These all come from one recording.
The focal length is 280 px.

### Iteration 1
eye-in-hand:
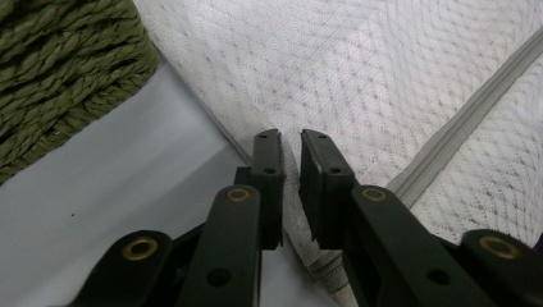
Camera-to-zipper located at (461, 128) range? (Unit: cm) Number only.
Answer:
13
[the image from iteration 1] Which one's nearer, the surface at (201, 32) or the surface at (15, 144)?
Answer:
surface at (15, 144)

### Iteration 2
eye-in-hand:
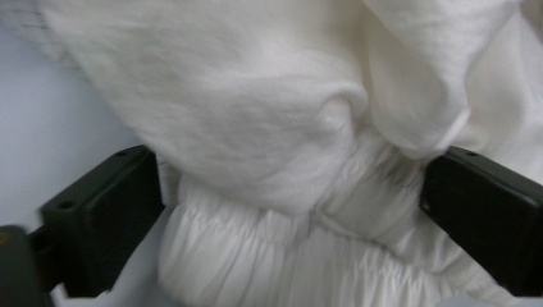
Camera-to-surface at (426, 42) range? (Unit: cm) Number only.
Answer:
8
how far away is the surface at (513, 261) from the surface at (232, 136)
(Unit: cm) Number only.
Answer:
8
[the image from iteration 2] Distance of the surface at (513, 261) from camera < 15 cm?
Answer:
Yes
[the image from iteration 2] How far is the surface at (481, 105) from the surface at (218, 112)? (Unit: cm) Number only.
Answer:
10
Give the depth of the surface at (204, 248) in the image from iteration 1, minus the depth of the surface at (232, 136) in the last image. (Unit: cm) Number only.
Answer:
-3
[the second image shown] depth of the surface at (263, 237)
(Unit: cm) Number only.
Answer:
10
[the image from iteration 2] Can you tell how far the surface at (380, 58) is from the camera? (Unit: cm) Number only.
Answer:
9
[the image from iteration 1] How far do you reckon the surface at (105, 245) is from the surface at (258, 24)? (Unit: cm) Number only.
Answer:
11
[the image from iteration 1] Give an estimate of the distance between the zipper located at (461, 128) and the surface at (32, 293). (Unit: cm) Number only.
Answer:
18
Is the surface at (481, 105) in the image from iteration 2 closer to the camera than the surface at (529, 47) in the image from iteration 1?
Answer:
Yes
